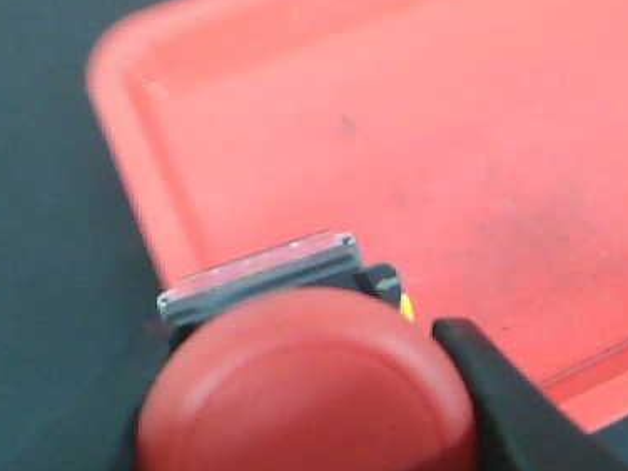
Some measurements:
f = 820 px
For this image, is the camera closer to the spot at pixel (116, 164) or not, when compared with the spot at pixel (395, 384)? True or false?
False
Any idea how far the spot at pixel (483, 341) is from the spot at pixel (116, 164)?
32.9 cm
depth from camera for the spot at pixel (400, 411)
9.3 cm
Which is nearer to the camera, would you say: the spot at pixel (274, 179) or the spot at pixel (483, 341)?
The spot at pixel (483, 341)
